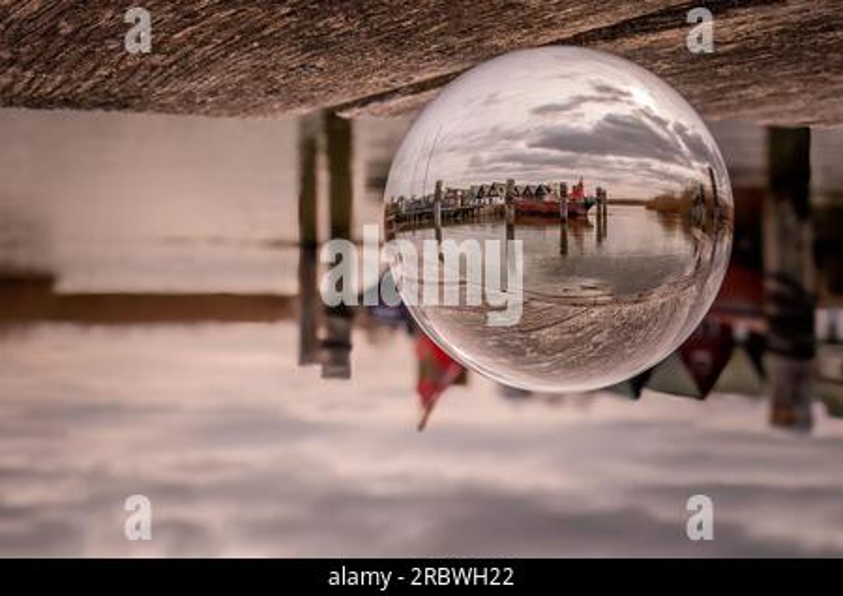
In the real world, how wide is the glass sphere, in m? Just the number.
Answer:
0.080
